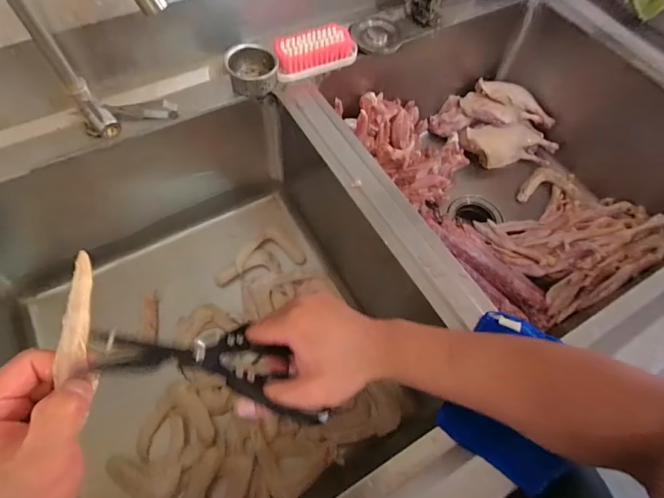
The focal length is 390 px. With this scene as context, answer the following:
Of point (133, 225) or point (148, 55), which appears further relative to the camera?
point (133, 225)

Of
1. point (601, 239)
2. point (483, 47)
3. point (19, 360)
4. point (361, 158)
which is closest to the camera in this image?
point (19, 360)

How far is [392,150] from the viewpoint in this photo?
2.200 feet

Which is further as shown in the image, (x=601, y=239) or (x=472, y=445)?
(x=601, y=239)

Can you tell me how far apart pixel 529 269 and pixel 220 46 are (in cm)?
64.0

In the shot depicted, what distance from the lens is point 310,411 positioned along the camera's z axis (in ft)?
1.034

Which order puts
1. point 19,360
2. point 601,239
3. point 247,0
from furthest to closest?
1. point 601,239
2. point 247,0
3. point 19,360

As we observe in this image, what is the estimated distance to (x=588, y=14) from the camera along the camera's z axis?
0.766m

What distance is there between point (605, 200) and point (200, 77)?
2.569 ft

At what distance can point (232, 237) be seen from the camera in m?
0.751

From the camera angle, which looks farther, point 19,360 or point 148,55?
point 148,55

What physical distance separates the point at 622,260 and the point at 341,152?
51.5 centimetres

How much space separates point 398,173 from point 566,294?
362 millimetres

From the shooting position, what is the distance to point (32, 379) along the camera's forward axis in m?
0.254

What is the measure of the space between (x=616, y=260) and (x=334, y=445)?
0.557 meters

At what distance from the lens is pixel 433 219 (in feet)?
2.368

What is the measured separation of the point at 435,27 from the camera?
0.678 meters

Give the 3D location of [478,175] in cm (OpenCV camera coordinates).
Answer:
(34.0, -17.1, 90.9)

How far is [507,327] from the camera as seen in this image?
16.29 inches

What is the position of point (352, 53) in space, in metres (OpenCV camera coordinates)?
(0.033, -0.311, 0.622)

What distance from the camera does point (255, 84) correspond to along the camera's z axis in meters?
0.569

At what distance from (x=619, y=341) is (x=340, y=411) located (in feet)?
3.902

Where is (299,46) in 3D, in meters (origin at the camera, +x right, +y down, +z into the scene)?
(-0.049, -0.299, 0.579)
